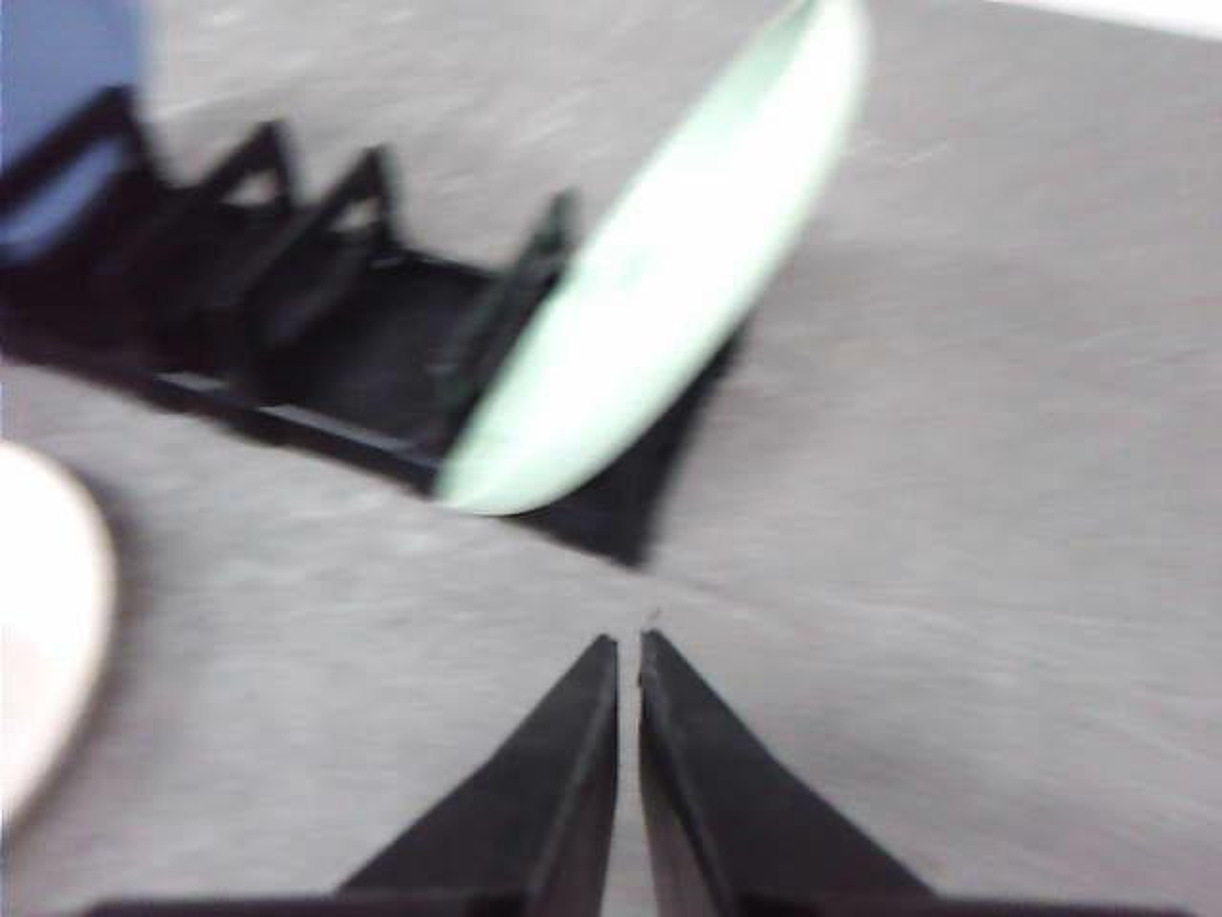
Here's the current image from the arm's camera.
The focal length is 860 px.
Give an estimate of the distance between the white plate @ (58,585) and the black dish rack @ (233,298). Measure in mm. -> Around 130 mm
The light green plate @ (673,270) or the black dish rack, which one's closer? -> The light green plate
